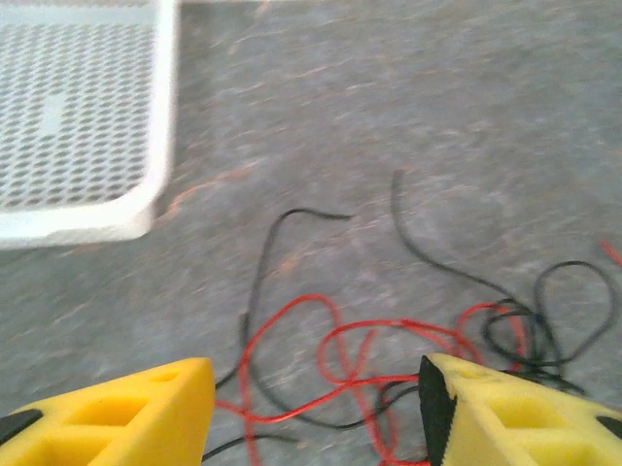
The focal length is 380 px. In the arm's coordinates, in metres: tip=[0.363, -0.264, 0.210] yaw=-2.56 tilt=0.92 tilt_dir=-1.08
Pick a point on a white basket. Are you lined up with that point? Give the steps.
White basket: at (87, 65)
Where the gripper would land if it went straight down: (284, 406)
Error right in the image ~ -0.207 m
Error up in the image ~ 0.317 m
Image right, in the arm's axes = (cos(yaw), sin(yaw)) = (cos(-2.56), sin(-2.56)) = (-0.836, -0.549)
Image up, in the arm's axes = (-sin(yaw), cos(yaw)) = (0.549, -0.836)
Move = error right * image right + error up * image up = -0.207 * (-0.836, -0.549) + 0.317 * (0.549, -0.836) = (0.347, -0.151) m
Goal = tip + move = (0.363, -0.264) + (0.347, -0.151) = (0.710, -0.415) m
Distance to move = sqrt(0.347**2 + (-0.151)**2) = 0.378 m
Lined up (within 0.02 m)? 0.378 >= 0.02, so no
